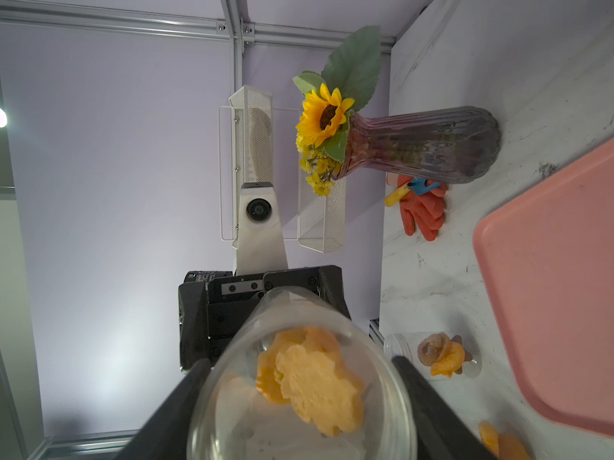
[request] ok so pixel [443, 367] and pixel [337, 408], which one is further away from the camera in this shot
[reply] The more distant is pixel [443, 367].
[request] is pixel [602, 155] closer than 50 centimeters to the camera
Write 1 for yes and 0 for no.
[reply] 1
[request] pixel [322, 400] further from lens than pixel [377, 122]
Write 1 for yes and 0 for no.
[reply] 0
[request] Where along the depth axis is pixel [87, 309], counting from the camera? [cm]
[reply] That's 67.8 centimeters.
